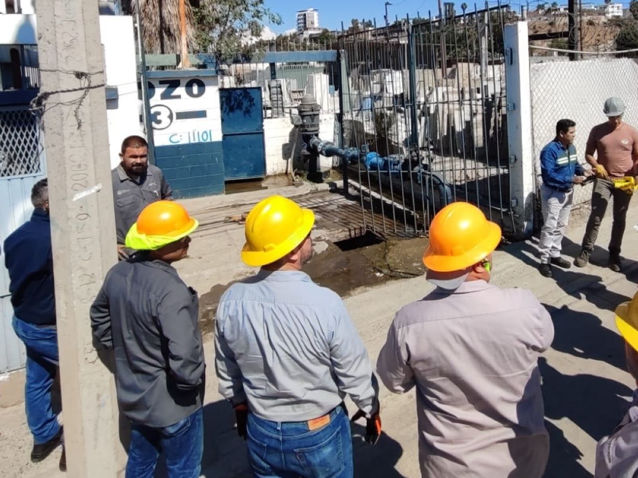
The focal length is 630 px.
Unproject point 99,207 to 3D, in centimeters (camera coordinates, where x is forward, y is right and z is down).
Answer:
(279, -94, -14)

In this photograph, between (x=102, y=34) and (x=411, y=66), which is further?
(x=411, y=66)

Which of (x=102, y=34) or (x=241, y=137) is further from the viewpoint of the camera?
(x=241, y=137)

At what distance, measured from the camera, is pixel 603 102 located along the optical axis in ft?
28.3

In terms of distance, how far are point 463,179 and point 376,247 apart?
63.7 inches

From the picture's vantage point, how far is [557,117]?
762cm

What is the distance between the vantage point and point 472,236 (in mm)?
2374

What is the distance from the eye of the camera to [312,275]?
6.89 metres

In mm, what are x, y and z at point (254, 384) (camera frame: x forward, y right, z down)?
(2626, -262, 599)

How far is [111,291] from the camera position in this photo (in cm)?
284

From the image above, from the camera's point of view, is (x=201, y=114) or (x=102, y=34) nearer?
(x=102, y=34)

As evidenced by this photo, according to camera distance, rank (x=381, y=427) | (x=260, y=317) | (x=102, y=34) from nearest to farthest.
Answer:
(x=260, y=317) < (x=381, y=427) < (x=102, y=34)

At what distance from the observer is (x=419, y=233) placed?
789cm

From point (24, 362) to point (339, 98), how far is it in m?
7.06

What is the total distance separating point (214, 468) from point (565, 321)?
3.46m

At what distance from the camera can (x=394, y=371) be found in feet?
7.97

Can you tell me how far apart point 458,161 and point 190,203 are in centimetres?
548

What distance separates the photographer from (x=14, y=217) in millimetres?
5069

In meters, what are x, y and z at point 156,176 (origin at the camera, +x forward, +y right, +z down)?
(5.34, -1.35, -0.53)

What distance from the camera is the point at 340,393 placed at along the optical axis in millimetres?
2686

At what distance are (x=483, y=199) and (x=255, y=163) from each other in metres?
6.10

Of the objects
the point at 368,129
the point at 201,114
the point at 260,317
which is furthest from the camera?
the point at 201,114

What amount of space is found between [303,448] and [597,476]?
1.18m
